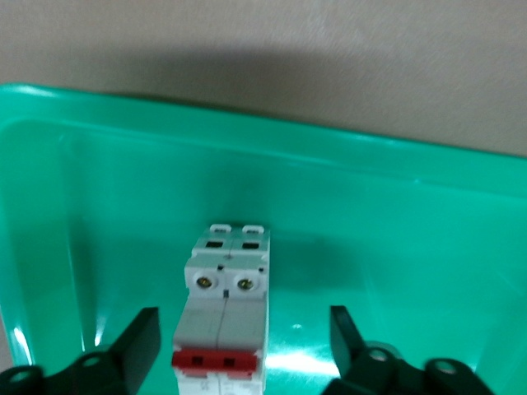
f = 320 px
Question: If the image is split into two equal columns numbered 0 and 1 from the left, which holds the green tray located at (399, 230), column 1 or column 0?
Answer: column 1

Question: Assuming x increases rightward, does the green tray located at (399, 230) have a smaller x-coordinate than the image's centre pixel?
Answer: no

